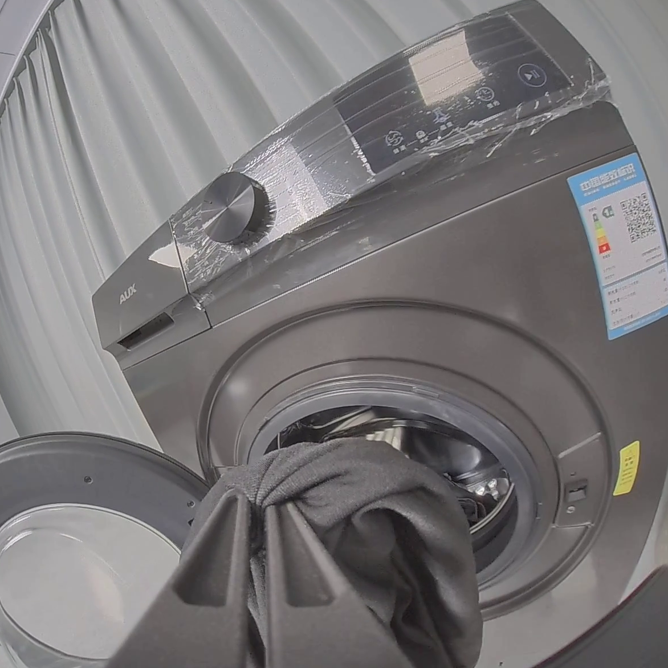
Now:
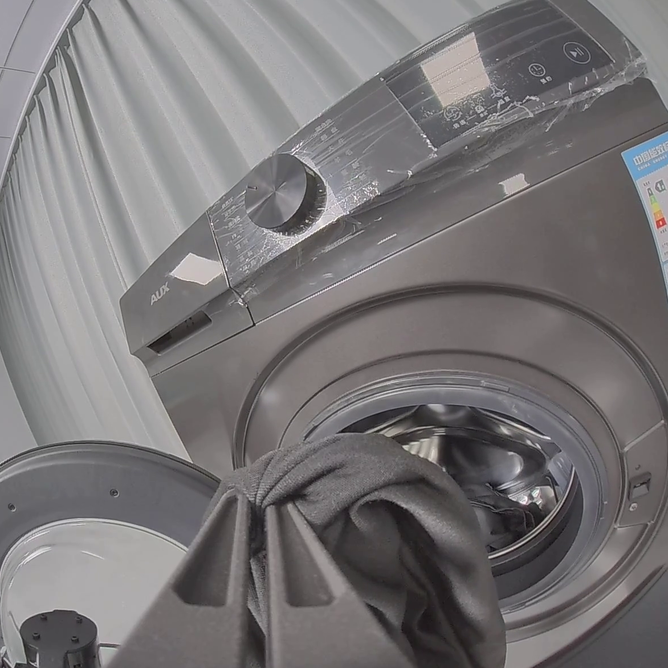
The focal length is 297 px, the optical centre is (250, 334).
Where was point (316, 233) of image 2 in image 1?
[263, 248]
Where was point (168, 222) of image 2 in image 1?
[144, 213]
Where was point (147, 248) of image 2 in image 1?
[123, 239]
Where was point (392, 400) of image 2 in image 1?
[335, 400]
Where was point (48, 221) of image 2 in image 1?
[26, 208]
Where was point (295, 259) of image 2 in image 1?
[246, 270]
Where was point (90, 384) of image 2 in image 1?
[69, 372]
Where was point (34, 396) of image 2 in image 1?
[13, 384]
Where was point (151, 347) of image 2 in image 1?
[121, 343]
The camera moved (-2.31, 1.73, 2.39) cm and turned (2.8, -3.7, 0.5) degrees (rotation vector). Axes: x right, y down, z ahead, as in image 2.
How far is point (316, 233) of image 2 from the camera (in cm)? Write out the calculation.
In image 1: (263, 248)
Lens distortion: small
With the camera's turn undone = (263, 248) rotated by (-2.8, 3.7, -0.5) degrees = (281, 263)
Parallax in x = 281 − 316 = -35 px
Pixels from centre = 281 − 250 = 31 px
Depth = (focal length × move right − pixels from centre × move ahead) / parallax = (297 × (-2.31) − 31 × 2.39) / (-35) = (-686.07 − 74.09) / (-35) = -760.16 / (-35) = 21.7 cm
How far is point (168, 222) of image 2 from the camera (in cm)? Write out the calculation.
In image 1: (144, 213)
Lens distortion: too large to triangulate
Estimated depth ≈ 100.4 cm
